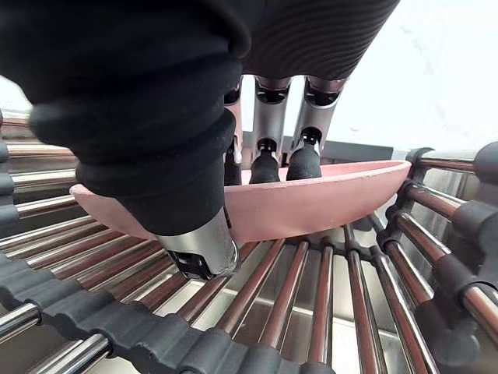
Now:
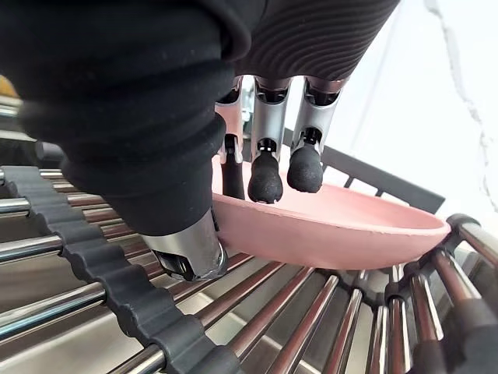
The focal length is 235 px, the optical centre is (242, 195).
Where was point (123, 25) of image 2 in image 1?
on the gripper
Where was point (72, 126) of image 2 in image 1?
on the gripper
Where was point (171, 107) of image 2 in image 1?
on the gripper
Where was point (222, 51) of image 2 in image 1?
on the gripper
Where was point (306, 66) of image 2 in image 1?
on the gripper
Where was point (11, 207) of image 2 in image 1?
out of view
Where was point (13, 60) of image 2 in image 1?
on the gripper
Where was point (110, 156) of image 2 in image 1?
on the gripper
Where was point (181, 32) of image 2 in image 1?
on the gripper
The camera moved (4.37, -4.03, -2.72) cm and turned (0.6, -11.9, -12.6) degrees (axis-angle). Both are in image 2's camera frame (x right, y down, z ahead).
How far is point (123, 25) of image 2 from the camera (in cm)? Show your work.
In image 1: it moves with the camera, so can't triangulate
Estimated depth ≈ 3.8 cm
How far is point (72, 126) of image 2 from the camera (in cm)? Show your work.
In image 1: it moves with the camera, so can't triangulate
Estimated depth ≈ 4.5 cm
